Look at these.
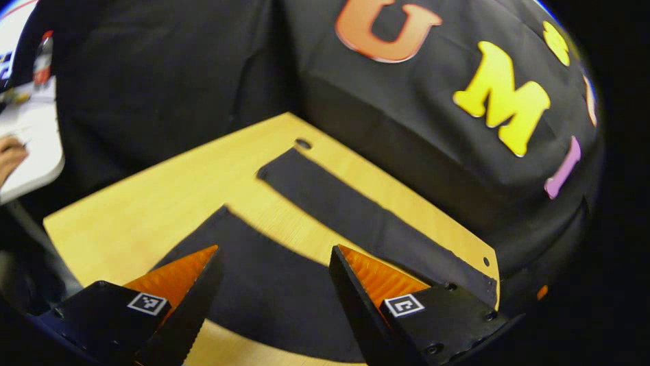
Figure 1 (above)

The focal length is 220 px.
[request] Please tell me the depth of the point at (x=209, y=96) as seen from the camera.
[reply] 65.9 centimetres.
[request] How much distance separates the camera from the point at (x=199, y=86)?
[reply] 61.1 centimetres.
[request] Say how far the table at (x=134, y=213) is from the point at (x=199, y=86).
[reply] 63.7 centimetres.
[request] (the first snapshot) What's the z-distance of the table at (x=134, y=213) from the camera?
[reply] 19.6 centimetres.
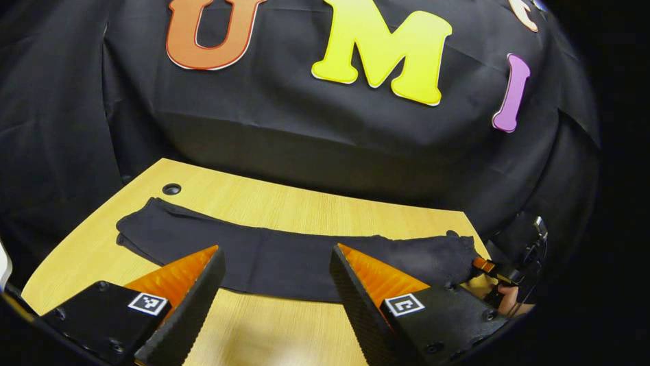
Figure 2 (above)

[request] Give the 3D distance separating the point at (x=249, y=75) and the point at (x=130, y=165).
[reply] 67.1 centimetres.
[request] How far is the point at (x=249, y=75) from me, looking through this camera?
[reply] 46.3 centimetres.
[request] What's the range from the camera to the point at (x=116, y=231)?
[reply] 30.5 centimetres.
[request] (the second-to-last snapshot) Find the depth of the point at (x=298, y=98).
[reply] 72.6 centimetres.
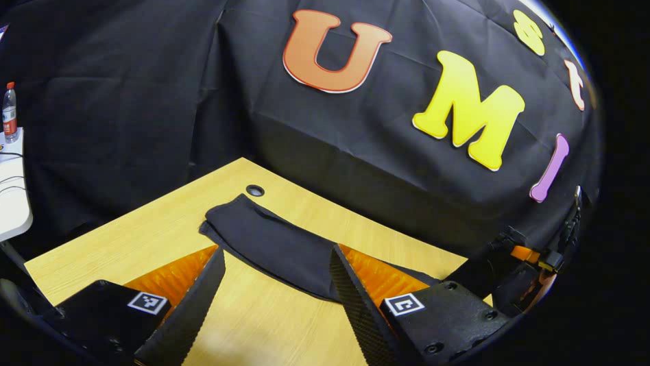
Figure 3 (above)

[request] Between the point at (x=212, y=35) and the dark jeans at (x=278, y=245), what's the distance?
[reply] 79.9 centimetres.
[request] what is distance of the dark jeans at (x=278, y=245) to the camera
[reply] 44.4 centimetres.
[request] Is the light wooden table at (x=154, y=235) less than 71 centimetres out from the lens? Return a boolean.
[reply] True
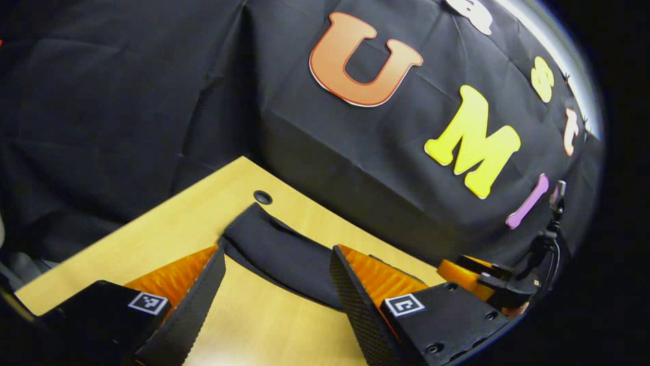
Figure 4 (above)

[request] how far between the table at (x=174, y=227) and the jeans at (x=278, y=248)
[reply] 20.8 centimetres.
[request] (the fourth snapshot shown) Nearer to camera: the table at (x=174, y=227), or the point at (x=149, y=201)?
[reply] The table at (x=174, y=227).
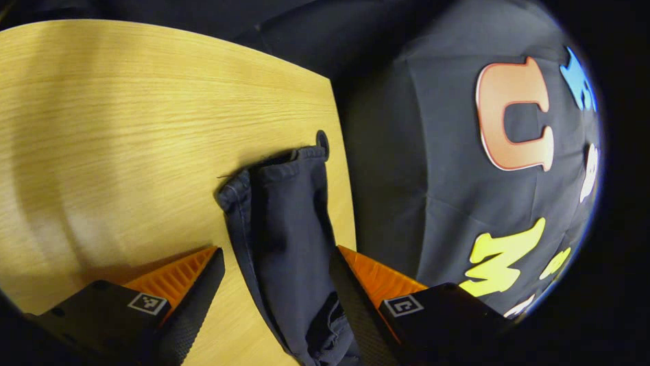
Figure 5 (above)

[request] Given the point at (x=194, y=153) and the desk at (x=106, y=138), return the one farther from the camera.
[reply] The point at (x=194, y=153).
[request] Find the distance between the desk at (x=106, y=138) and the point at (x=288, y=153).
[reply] 19.9 centimetres.
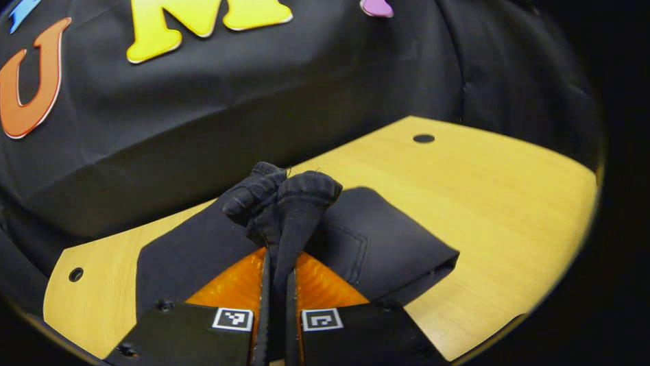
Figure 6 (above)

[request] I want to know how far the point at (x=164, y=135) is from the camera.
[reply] 27.7 centimetres.
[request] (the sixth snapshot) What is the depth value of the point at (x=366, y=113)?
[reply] 48.0 centimetres.
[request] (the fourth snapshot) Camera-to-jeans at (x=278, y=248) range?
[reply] 42.3 centimetres.
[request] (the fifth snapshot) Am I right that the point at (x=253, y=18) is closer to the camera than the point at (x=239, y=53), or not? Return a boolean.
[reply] False
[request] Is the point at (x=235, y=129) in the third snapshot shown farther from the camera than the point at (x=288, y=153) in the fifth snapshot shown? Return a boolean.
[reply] True
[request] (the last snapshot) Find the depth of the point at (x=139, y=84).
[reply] 21.6 centimetres.
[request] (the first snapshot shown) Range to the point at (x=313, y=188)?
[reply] 42.6 centimetres.
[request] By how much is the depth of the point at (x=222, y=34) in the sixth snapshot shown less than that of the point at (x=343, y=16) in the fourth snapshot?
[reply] 22.2 centimetres.
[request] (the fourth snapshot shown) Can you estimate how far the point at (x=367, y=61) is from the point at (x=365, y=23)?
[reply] 14.7 centimetres.
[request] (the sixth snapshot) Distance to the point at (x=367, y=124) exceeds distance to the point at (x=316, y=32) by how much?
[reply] 16.8 centimetres.
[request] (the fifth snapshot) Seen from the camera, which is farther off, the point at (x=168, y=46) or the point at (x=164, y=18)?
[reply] The point at (x=164, y=18).
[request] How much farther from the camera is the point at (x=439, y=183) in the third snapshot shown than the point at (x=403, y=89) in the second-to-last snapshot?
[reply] 20.9 centimetres.
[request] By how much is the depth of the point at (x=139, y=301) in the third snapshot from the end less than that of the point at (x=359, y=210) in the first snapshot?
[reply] 39.1 centimetres.
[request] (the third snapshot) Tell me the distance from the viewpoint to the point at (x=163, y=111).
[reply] 57.5 centimetres.
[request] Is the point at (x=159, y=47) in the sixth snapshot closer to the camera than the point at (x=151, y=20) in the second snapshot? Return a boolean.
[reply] True
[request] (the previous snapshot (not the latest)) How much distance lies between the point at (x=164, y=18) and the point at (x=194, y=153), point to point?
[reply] 55.8 centimetres.
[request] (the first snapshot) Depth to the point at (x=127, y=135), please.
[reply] 54.0 centimetres.
